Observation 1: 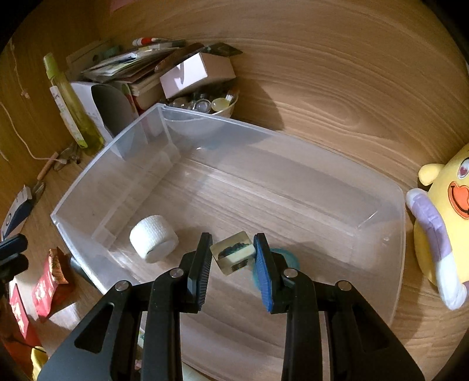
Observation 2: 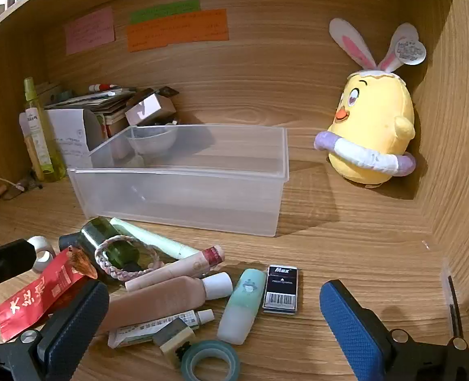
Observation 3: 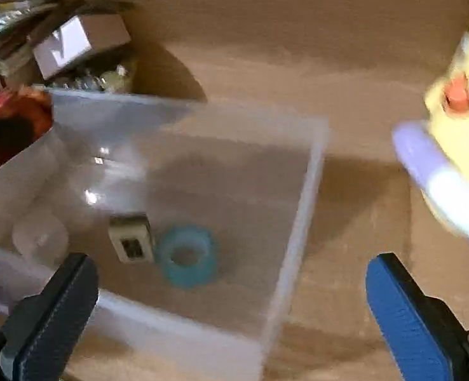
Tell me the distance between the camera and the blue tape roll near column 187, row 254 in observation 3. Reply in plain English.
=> 10.4 inches from the camera.
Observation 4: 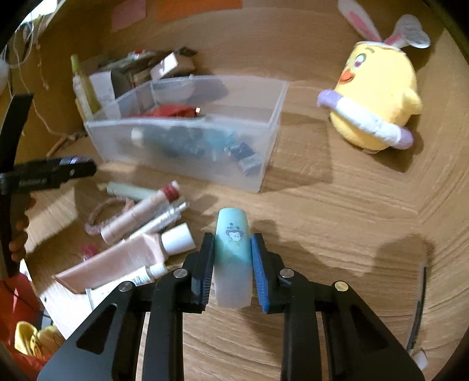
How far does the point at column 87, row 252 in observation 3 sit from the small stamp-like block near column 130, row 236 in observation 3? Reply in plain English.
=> Somewhere around 2.2 inches.
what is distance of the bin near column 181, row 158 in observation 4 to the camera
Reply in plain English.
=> Roughly 7.2 inches from the viewpoint.
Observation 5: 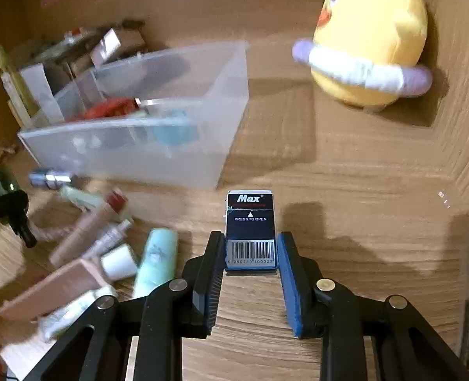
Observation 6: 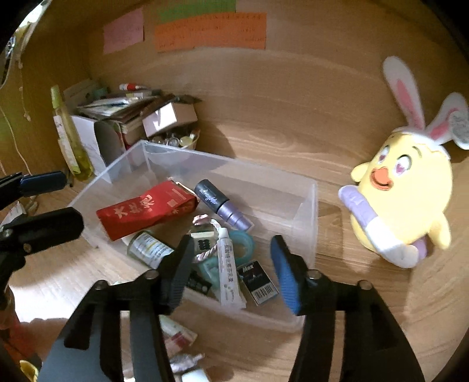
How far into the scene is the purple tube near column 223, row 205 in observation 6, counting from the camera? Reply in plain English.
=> The camera is 8.8 inches from the purple tube near column 223, row 205 in observation 6.
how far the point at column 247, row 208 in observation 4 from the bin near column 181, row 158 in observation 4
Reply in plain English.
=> I'd say 3.3 inches.
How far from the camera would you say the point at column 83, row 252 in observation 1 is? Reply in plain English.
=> Estimated at 3.9 inches.
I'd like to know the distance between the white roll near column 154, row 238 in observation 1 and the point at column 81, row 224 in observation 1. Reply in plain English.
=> 3.4 inches or so.
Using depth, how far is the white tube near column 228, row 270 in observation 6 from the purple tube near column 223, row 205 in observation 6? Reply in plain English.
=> Around 3.3 inches.
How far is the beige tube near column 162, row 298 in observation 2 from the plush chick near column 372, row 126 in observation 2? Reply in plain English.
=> 12.4 inches
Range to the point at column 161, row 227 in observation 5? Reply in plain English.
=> 7.2 inches, roughly.
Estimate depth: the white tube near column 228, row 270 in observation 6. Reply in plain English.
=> Roughly 6.4 inches.
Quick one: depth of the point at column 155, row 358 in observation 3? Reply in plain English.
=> Close to 8.7 inches.
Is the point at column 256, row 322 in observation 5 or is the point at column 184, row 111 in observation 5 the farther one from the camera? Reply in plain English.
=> The point at column 184, row 111 in observation 5, I'd say.
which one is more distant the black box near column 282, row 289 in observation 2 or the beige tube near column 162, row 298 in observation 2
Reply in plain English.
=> The black box is deeper.
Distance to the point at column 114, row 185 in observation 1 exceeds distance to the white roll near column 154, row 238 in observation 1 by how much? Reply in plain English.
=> 1.2 inches behind.
